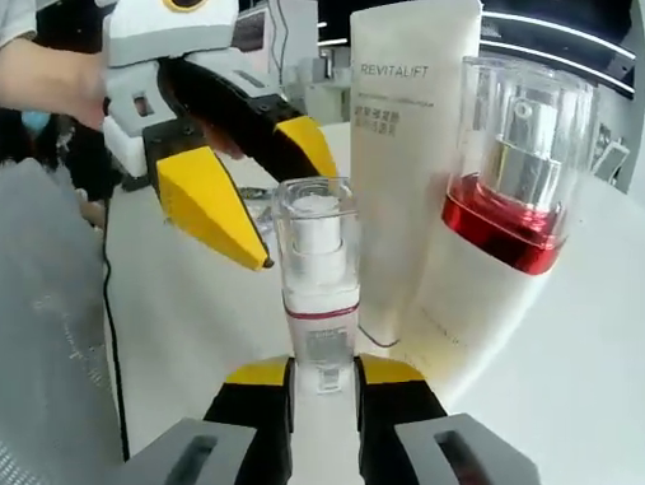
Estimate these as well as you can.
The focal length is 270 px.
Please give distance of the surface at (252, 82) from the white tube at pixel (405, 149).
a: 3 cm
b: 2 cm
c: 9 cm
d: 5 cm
c

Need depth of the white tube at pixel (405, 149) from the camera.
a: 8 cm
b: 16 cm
a

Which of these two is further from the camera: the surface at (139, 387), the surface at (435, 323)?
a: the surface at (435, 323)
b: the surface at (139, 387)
b

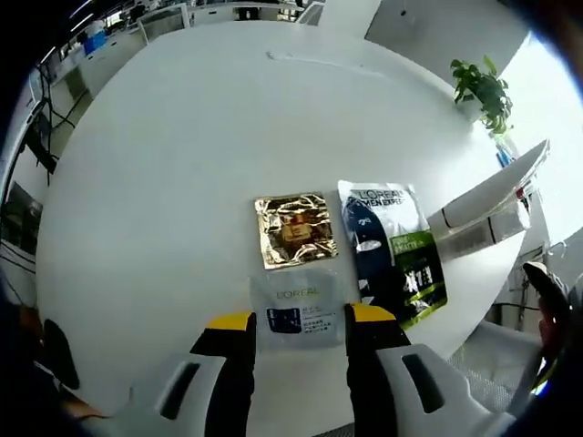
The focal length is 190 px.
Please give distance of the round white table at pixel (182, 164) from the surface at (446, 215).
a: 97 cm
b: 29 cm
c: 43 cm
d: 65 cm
b

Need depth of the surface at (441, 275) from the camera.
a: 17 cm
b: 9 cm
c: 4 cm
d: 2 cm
a

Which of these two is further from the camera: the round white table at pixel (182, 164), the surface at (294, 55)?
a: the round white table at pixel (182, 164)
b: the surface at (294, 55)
b

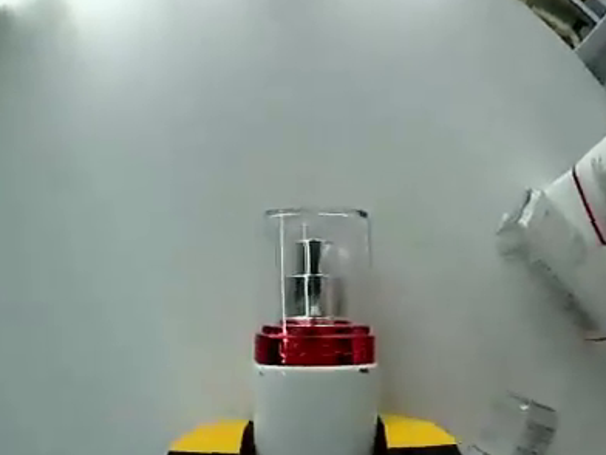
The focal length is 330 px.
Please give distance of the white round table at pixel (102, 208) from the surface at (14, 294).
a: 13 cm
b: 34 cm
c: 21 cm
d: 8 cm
d

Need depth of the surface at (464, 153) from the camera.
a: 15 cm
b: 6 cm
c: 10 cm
a

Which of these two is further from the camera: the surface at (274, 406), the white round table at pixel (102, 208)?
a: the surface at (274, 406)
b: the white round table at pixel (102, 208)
b

